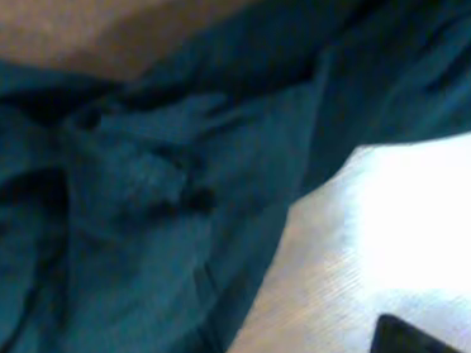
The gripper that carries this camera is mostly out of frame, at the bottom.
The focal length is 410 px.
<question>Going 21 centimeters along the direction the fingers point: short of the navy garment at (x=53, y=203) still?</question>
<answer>No.</answer>
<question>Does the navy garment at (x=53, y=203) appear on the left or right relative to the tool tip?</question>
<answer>Left.</answer>
